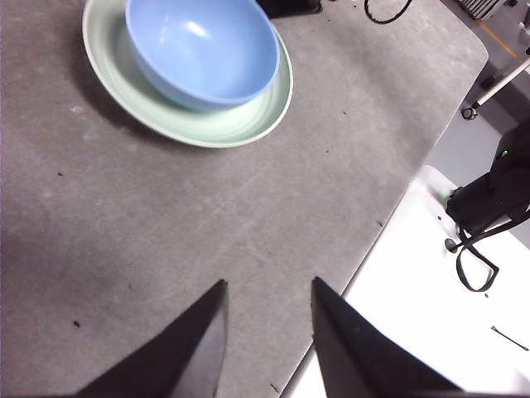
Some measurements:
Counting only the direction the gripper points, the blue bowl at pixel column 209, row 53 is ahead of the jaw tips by 13.4 inches.
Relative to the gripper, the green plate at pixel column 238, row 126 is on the left.
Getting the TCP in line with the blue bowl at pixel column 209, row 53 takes 2.7 inches to the left and 3.0 inches up.
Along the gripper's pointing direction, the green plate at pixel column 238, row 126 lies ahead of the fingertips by 12.0 inches.
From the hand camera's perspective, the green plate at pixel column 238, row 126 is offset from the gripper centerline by 0.1 inches up.
